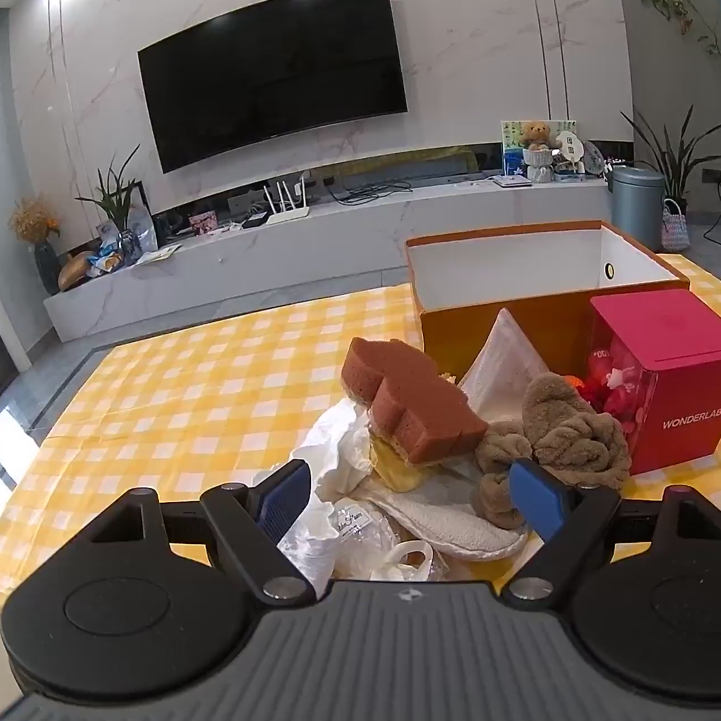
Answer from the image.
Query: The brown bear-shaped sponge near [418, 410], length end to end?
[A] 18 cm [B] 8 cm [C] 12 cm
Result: C
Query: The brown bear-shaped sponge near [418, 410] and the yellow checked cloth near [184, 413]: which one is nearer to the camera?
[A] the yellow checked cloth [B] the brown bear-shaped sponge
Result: B
